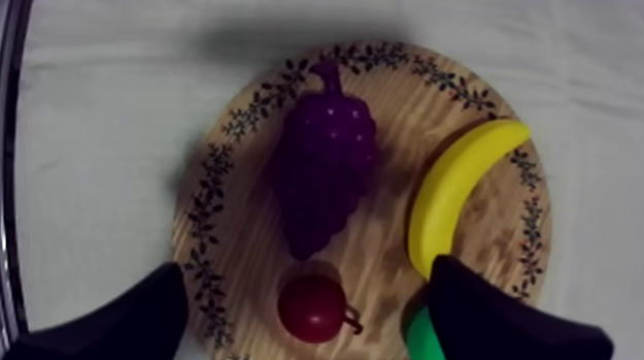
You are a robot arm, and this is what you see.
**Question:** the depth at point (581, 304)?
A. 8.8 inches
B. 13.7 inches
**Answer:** B

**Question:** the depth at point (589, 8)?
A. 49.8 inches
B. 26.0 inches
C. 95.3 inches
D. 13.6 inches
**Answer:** D

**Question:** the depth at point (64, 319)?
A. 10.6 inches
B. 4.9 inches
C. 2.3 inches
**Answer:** A

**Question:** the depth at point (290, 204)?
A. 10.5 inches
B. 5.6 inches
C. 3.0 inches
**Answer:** A

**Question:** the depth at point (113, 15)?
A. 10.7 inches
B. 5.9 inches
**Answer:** A

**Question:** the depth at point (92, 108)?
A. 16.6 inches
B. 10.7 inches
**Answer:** B

